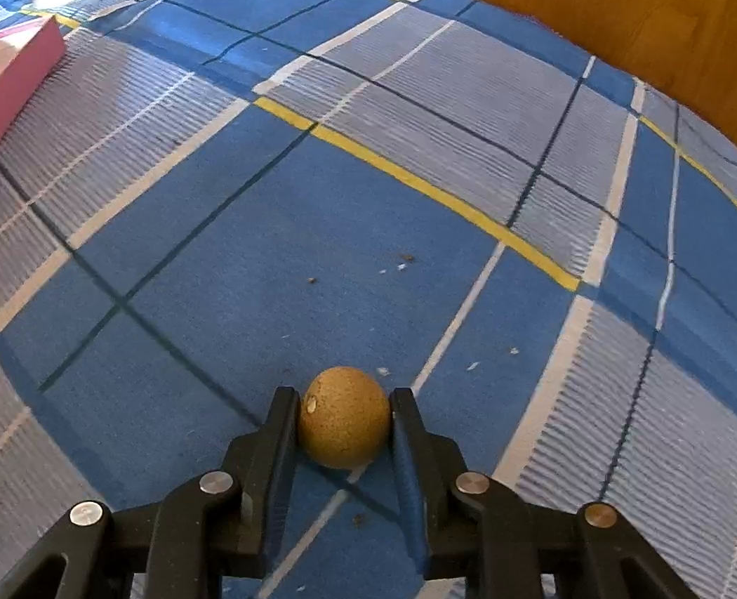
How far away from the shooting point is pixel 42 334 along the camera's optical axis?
0.12 m

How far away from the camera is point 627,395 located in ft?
0.45

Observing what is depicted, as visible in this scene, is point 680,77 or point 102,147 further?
point 680,77

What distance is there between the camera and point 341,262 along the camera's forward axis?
5.91 inches

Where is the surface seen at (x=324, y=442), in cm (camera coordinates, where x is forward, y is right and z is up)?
(10.8, -1.1, -3.7)

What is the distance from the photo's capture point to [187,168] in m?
0.16

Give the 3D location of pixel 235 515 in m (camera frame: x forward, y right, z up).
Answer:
(0.071, -0.024, -0.041)

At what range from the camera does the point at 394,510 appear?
4.49 inches

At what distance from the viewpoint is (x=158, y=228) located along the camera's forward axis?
14.7 cm

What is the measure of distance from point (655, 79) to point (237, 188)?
333 millimetres

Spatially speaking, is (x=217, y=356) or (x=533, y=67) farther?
(x=533, y=67)

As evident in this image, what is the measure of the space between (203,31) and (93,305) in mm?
182

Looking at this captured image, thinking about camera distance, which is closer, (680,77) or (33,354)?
(33,354)

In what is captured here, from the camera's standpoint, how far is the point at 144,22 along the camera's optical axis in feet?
0.69

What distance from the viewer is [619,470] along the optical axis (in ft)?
0.41

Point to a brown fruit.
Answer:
(345,425)

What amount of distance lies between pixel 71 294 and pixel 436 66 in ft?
0.69

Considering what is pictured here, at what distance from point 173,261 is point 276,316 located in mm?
43
